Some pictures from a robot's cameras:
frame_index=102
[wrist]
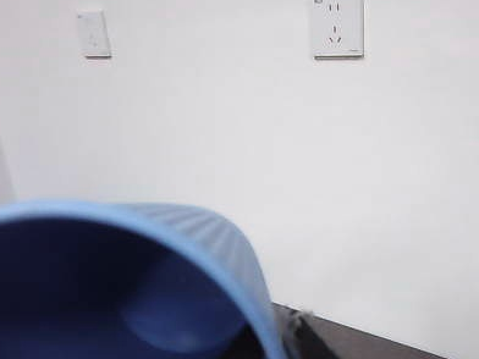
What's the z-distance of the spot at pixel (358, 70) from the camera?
About 784 millimeters.
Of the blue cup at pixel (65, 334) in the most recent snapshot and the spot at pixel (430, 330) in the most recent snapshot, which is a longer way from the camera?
It's the spot at pixel (430, 330) in the most recent snapshot.
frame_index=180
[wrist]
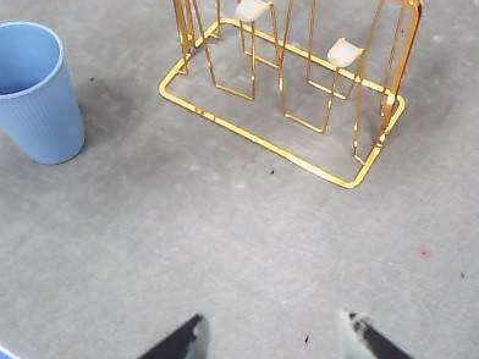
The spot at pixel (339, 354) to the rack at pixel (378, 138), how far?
About 215 millimeters.
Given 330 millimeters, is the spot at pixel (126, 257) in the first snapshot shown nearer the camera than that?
yes
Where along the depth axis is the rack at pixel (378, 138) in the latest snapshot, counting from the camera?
529 millimeters, roughly.
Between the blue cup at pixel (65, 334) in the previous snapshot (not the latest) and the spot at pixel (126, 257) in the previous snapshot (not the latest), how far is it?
That's roughly 29 millimeters.
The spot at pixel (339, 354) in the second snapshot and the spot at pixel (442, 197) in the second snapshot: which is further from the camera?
The spot at pixel (442, 197) in the second snapshot, it's more distant.
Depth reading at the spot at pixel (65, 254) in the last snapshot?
477 millimeters or so.
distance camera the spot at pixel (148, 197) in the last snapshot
Close to 507 millimeters.
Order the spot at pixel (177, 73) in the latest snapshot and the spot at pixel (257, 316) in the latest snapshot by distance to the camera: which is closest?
The spot at pixel (257, 316) in the latest snapshot is in front.
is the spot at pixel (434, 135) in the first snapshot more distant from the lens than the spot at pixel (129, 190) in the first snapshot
no
